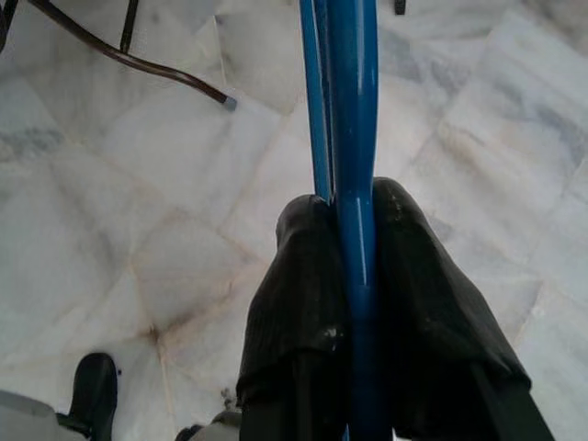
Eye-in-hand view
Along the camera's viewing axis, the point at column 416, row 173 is 74.6 centimeters out.
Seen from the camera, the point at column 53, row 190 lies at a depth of 74.4 centimeters.
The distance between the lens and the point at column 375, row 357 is 6.5 centimeters.
